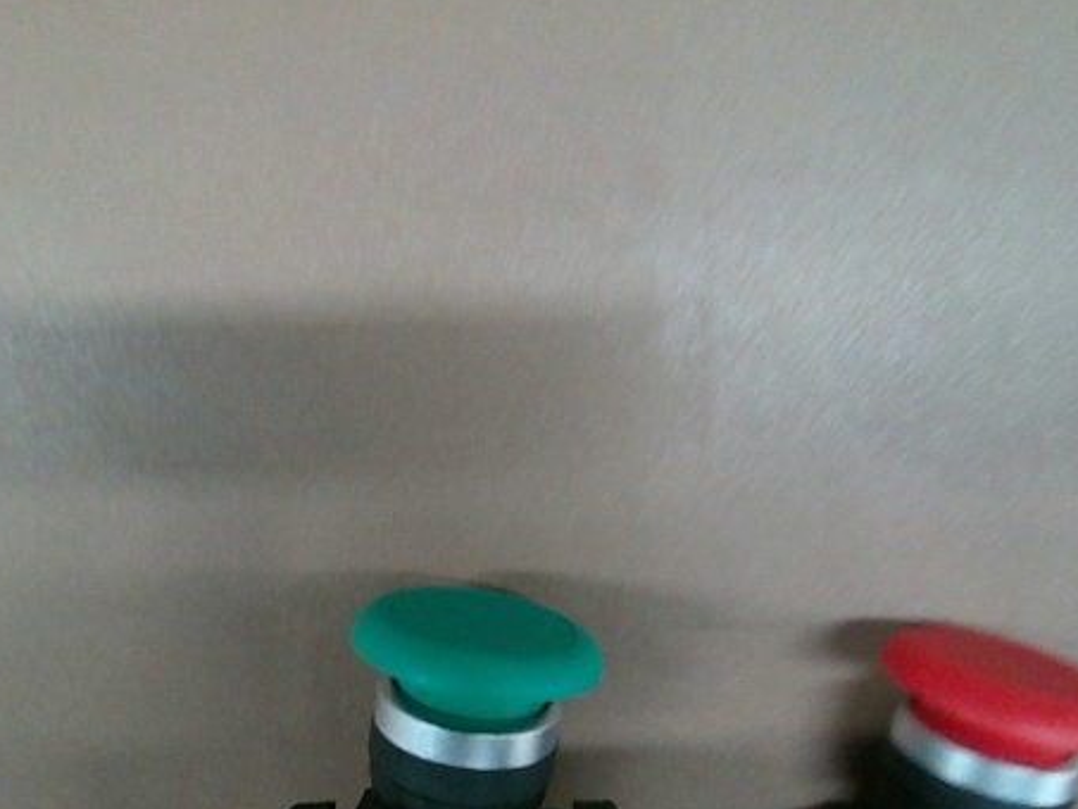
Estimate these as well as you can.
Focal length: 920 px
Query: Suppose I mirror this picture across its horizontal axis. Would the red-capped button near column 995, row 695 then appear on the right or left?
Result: Right
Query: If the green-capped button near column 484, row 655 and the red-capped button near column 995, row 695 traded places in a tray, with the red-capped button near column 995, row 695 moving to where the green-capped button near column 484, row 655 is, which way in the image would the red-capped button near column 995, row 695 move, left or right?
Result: Left
